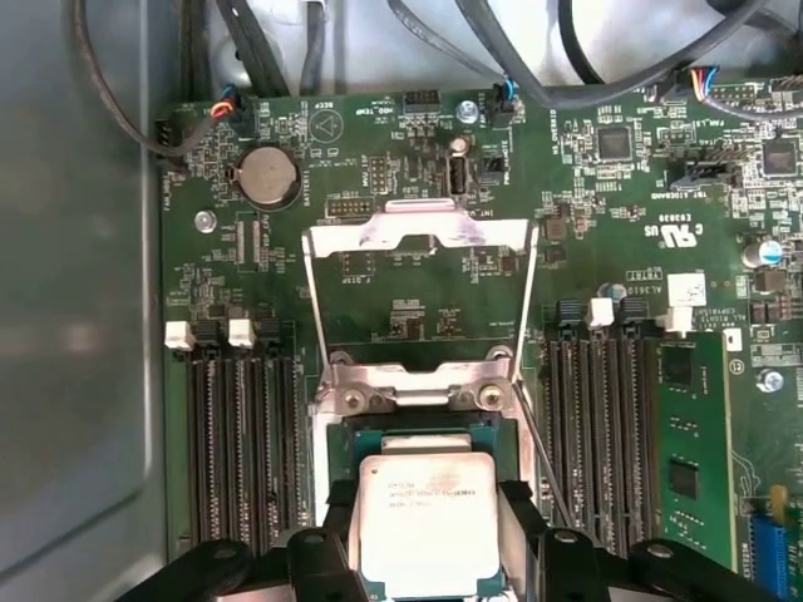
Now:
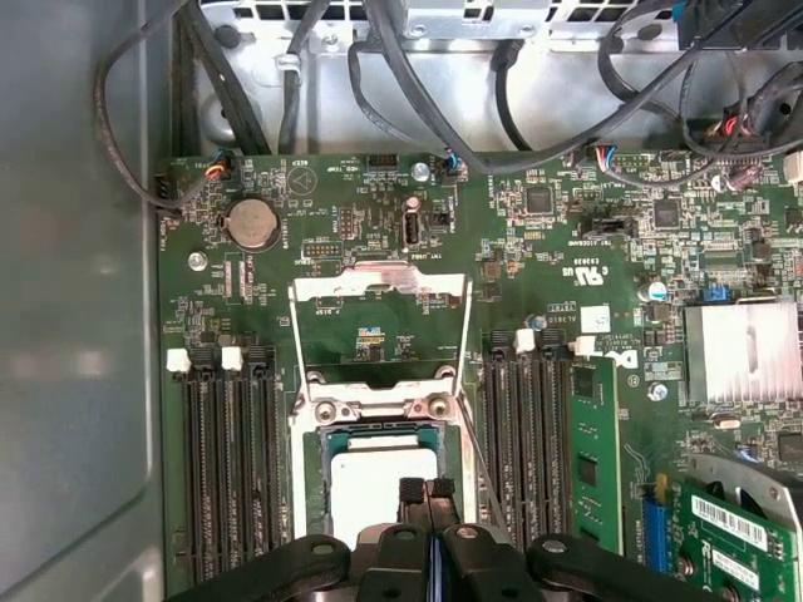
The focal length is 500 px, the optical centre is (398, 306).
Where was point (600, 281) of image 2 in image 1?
[692, 242]
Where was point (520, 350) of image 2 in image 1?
[594, 325]
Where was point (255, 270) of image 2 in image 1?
[271, 231]
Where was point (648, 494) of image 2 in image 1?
[758, 511]
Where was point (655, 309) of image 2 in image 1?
[766, 276]
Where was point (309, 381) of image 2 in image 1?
[333, 362]
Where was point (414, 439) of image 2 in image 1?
[464, 439]
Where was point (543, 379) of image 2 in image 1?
[622, 363]
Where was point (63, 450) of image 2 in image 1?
[21, 437]
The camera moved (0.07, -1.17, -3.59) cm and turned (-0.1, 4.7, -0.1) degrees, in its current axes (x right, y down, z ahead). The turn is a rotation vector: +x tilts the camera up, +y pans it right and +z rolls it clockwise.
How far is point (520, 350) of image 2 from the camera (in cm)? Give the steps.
Same point in image 1: (594, 325)
Lens distortion: small
With the camera's turn undone = (594, 325) rotated by (0.1, -4.7, 0.1) degrees = (548, 324)
Shift in x = 548 - 520 = 28 px
Pixels from centre = 548 - 398 = 150 px
Depth = (focal length * move right - pixels from centre * move ahead) / shift = (500 * 0.07 - 150 * (-3.59)) / 28 = (35 - (-538.5)) / 28 = 573.5 / 28 = 20.5 cm
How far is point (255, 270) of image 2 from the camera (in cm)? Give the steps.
Same point in image 1: (271, 231)
Lens distortion: small
With the camera's turn undone = (271, 231) rotated by (0.1, -4.7, 0.1) degrees = (226, 228)
Shift in y = 228 - 270 = -42 px
Pixels from centre = 228 - 306 = -78 px
Depth = (focal length * move down - pixels from centre * move ahead) / shift = (500 * (-1.17) - (-78) * (-3.59)) / (-42) = (-585 - 280.02) / (-42) = -865.02 / (-42) = 20.6 cm
